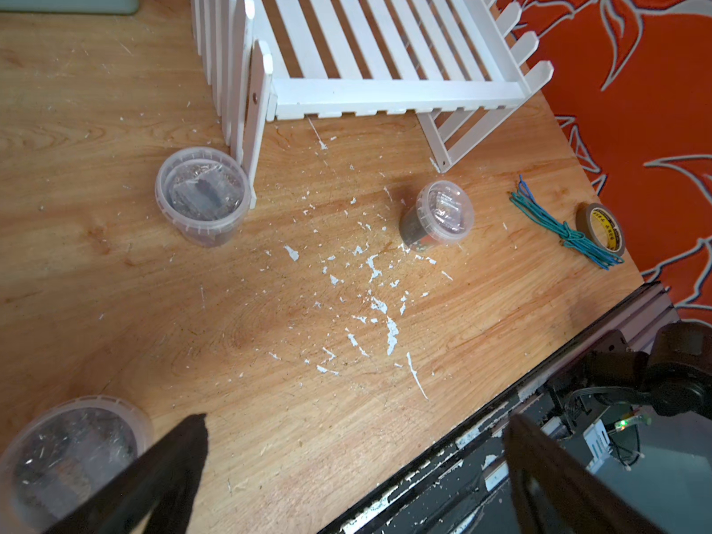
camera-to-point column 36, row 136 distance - 0.255 m
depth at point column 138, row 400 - 0.236 m
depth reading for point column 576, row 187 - 0.571 m
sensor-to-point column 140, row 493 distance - 0.070 m
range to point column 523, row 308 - 0.430 m
